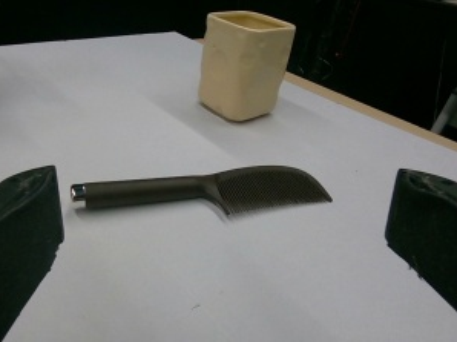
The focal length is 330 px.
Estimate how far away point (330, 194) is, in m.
0.302
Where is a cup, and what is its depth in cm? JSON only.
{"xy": [247, 39], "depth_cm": 33.8}
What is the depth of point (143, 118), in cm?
38.4
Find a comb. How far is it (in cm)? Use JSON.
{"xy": [247, 189], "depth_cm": 28.0}
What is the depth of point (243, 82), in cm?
36.3
